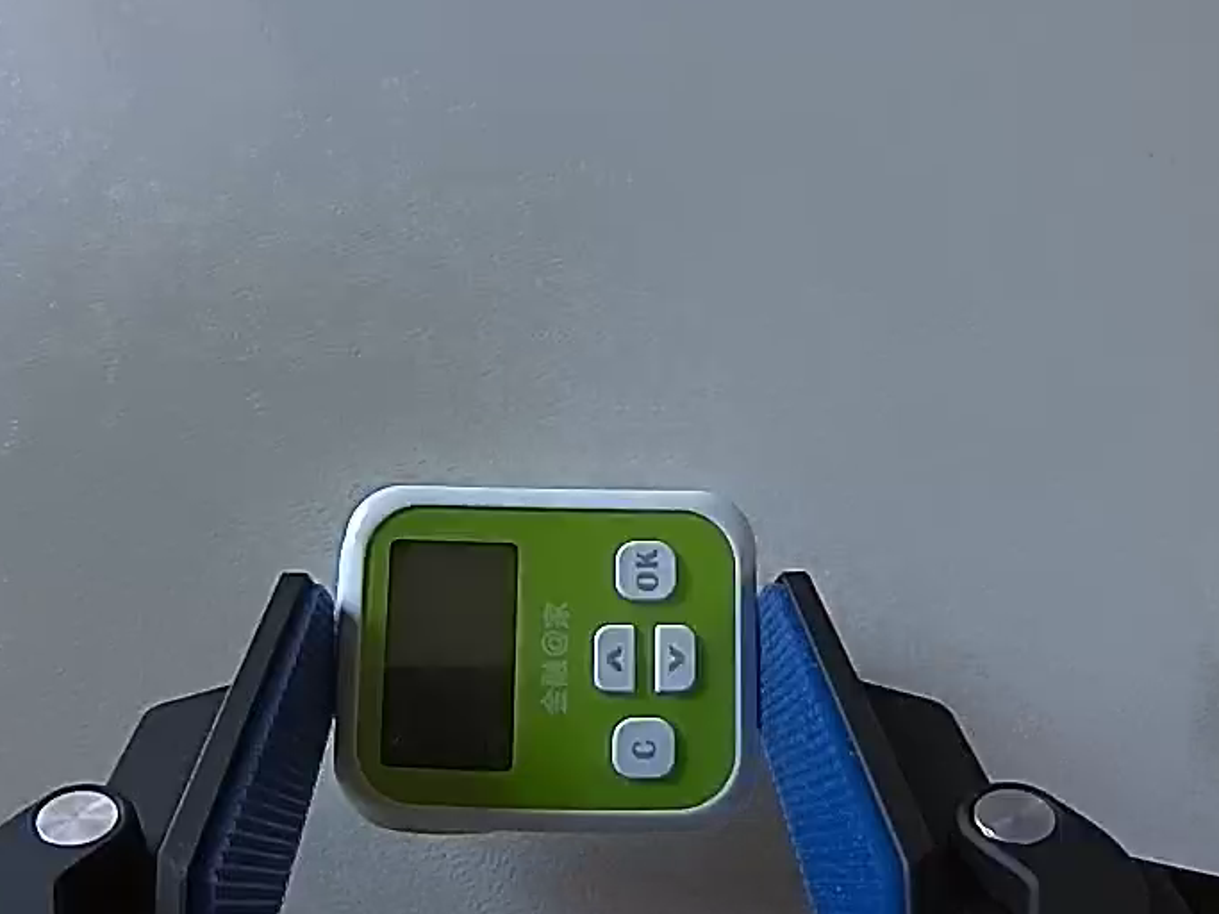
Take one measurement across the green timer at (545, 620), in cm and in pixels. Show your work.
Real size ≈ 3.8 cm
Edge pixels: (544, 825), (547, 489)
Size in the image = √((547 - 544)² + (825 - 489)²) = 336 px
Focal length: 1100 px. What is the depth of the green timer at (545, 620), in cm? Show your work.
Distance = focal length × real size / size in the image = 1100 × 3.8 / 336 = 12.4 cm
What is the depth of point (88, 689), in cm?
13.1
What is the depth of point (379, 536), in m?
0.121
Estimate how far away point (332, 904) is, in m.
0.121
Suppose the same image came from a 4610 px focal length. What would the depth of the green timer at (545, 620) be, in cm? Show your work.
Distance = focal length × real size / size in the image = 4610 × 3.8 / 336 = 52.1 cm
